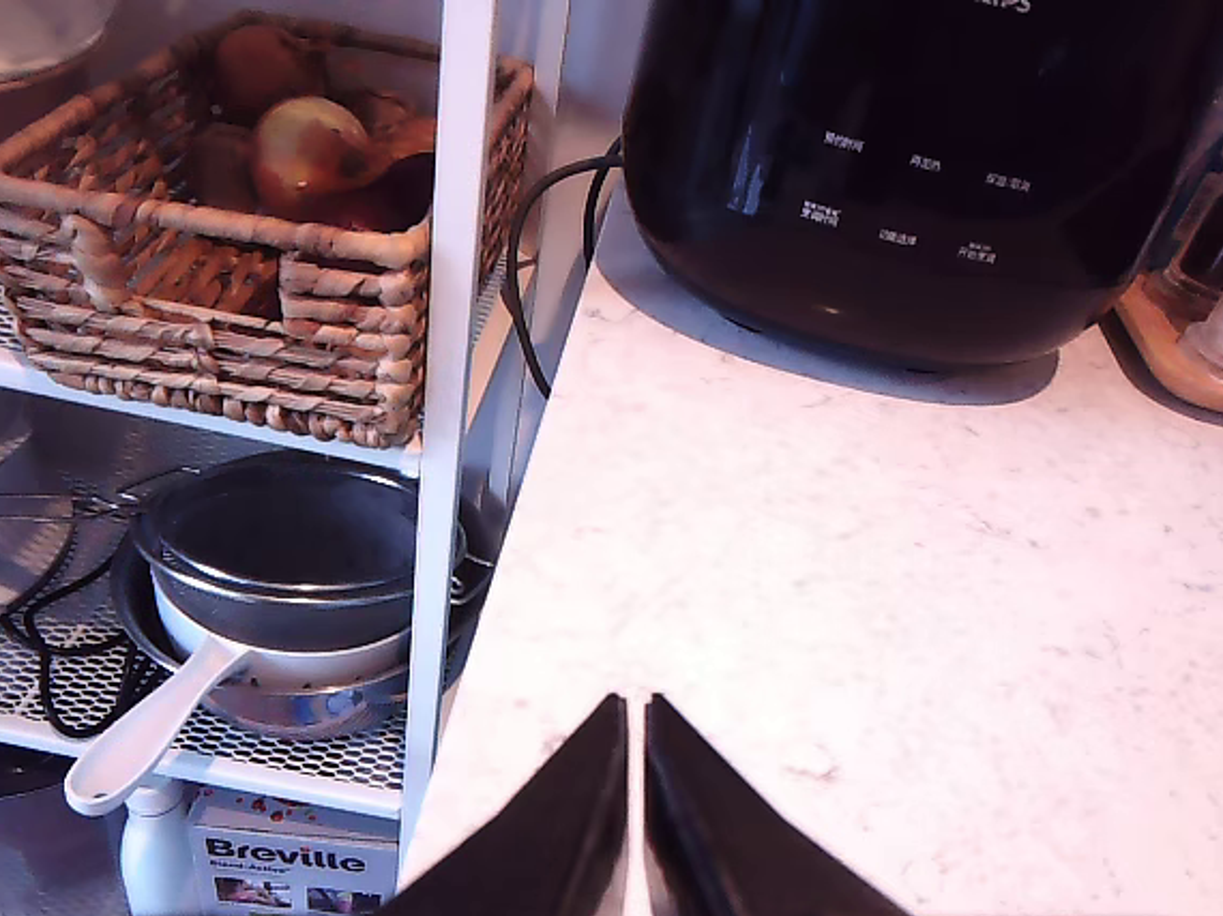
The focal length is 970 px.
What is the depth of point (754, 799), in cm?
10.0
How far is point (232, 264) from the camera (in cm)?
44.9
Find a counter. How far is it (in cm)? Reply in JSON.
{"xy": [885, 558], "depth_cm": 34.3}
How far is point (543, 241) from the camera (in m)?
0.674
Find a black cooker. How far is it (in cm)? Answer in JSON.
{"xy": [927, 151], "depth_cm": 35.6}
